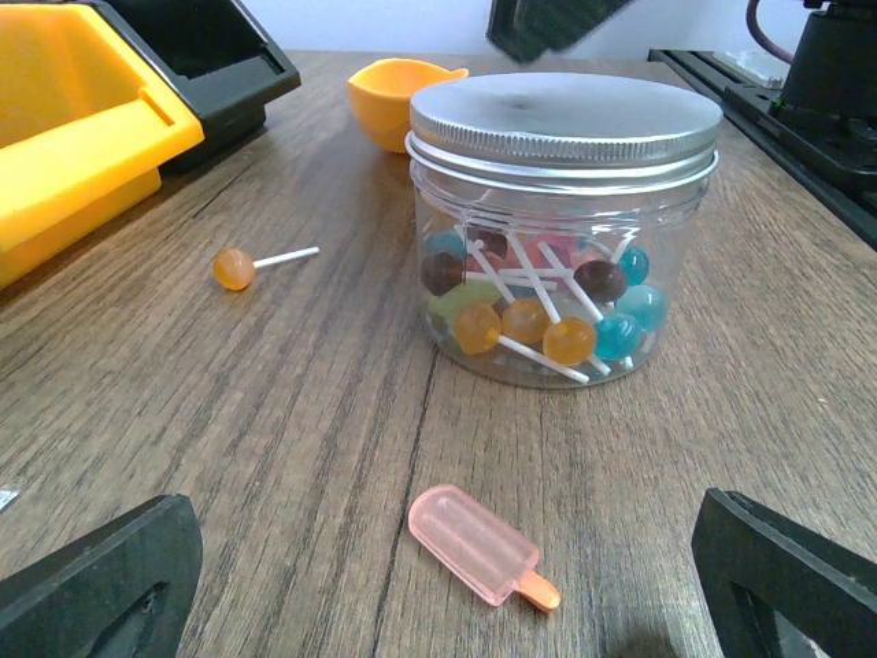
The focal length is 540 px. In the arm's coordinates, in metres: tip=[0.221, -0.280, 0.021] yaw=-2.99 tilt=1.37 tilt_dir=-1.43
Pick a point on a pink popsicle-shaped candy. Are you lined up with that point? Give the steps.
Pink popsicle-shaped candy: pixel (473, 542)
Going straight down, the gripper lands at: (444, 580)
Error right in the picture ≈ 0.006 m
Error up in the picture ≈ 0.007 m
Picture right, in the arm's axes = (cos(yaw), sin(yaw)) = (cos(-2.99), sin(-2.99)) = (-0.989, -0.151)
Picture up, in the arm's axes = (-sin(yaw), cos(yaw)) = (0.151, -0.989)
Move = error right × picture right + error up × picture up = 0.006 × (-0.989, -0.151) + 0.007 × (0.151, -0.989) = (-0.005, -0.008) m
Goal = tip + move = (0.221, -0.280) + (-0.005, -0.008) = (0.216, -0.288) m
Distance to move = √((-0.005)² + (-0.008)²) = 0.009 m
Lined up (within 0.02 m)? 0.009 < 0.02, so yes
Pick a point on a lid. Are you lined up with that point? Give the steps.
Lid: pixel (546, 130)
Going straight down, the gripper lands at: (444, 580)
Error right in the picture ≈ 0.021 m
Error up in the picture ≈ 0.064 m
Picture right, in the arm's axes = (cos(yaw), sin(yaw)) = (cos(-2.99), sin(-2.99)) = (-0.989, -0.151)
Picture up, in the arm's axes = (-sin(yaw), cos(yaw)) = (0.151, -0.989)
Move = error right × picture right + error up × picture up = 0.021 × (-0.989, -0.151) + 0.064 × (0.151, -0.989) = (-0.011, -0.066) m
Goal = tip + move = (0.221, -0.280) + (-0.011, -0.066) = (0.210, -0.346) m
Distance to move = √((-0.011)² + (-0.066)²) = 0.067 m
Lined up (within 0.02 m)? 0.067 ≥ 0.02, so no
